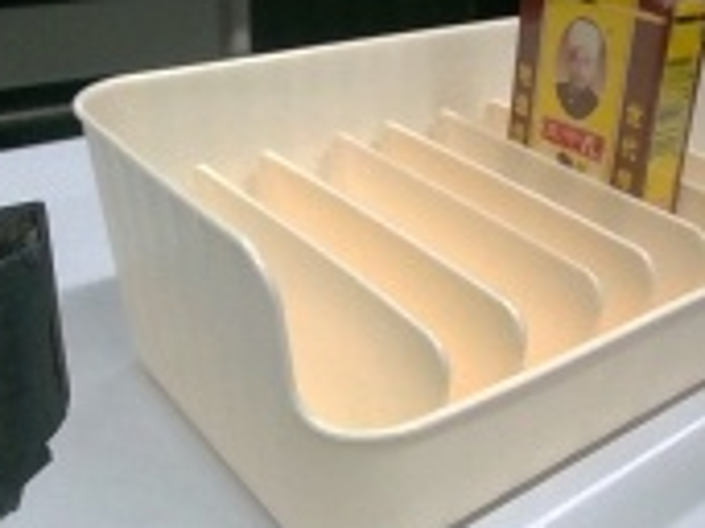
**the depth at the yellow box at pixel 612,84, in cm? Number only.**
27.3

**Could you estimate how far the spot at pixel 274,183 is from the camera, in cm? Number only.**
29.8

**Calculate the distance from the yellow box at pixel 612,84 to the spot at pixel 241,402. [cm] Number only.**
14.9

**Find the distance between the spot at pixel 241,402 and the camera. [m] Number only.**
0.223

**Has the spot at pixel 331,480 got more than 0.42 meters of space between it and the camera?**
nope

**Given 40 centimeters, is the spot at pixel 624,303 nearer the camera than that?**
yep

